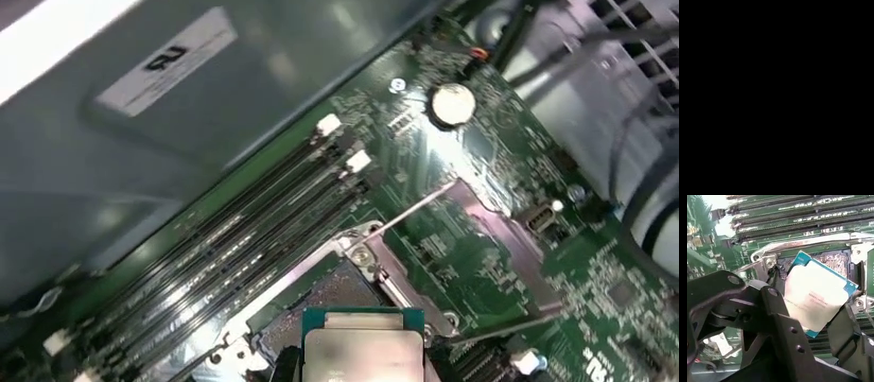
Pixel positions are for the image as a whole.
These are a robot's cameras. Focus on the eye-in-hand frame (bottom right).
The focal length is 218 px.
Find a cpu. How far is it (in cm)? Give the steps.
Location: (815, 298)
Edge pixels: (785, 280), (836, 312)
Size in the image = sqrt((836 - 785)^2 + (312 - 280)^2) = 60 px
Physical size ≈ 4.4 cm
Distance from the camera = focal length * physical size / size in the image = 218 * 4.4 / 60 = 16.0 cm
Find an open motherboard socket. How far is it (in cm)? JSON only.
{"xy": [835, 259], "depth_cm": 17.5}
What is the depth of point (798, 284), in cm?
14.6
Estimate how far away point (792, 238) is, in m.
0.170
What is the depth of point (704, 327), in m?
0.101
